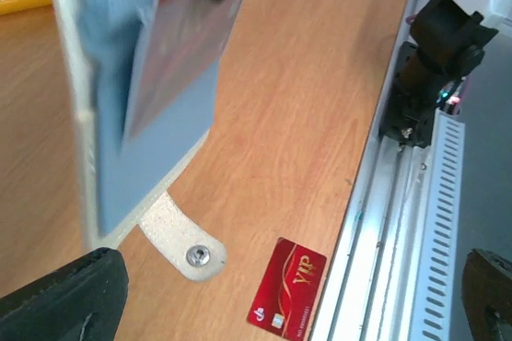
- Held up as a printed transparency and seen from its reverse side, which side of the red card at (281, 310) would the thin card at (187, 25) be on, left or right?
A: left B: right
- B
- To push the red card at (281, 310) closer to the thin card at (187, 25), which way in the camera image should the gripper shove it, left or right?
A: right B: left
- B
